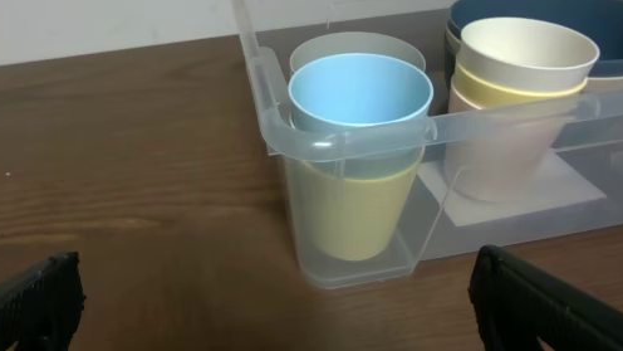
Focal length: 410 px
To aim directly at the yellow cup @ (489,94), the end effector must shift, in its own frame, down.
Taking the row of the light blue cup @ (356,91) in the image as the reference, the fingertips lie below it.
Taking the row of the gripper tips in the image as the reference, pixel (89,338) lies below it.
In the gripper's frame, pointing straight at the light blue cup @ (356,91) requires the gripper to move down.
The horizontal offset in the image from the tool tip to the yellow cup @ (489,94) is 14 cm to the right.
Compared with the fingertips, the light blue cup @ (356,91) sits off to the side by 6 cm to the right.
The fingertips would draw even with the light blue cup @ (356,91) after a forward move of 17 cm.
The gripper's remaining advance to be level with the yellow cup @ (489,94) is 17 cm.
